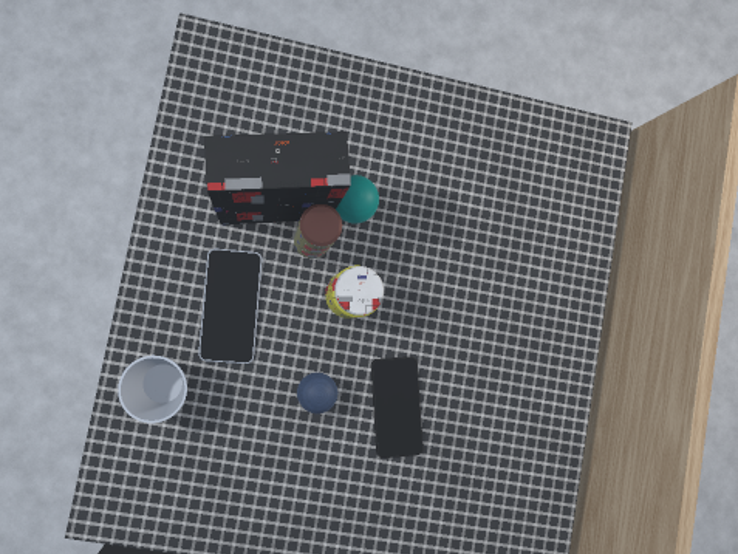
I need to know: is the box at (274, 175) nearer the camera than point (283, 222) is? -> Yes.
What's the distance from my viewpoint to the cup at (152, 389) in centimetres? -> 76.4 cm.
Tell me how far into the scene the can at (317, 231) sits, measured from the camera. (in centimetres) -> 69.6 cm.
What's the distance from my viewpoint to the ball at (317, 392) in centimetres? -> 75.5 cm.
